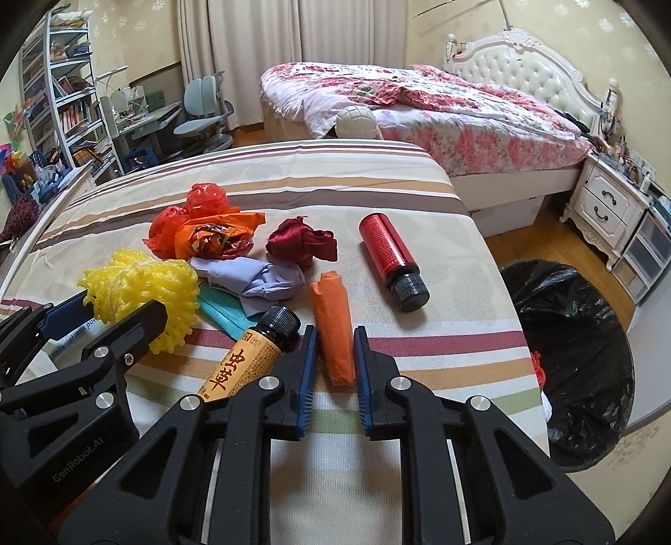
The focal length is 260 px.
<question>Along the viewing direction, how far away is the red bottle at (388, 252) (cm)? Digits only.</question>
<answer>15.4</answer>
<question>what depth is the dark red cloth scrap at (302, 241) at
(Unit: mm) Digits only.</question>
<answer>141</answer>
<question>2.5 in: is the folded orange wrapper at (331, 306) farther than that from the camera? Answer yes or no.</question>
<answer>yes</answer>
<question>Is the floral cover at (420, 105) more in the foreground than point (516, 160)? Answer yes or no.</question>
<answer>yes</answer>
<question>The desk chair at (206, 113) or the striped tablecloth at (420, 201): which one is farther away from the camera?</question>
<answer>desk chair</answer>
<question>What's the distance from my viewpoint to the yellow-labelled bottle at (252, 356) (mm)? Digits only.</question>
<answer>107</answer>
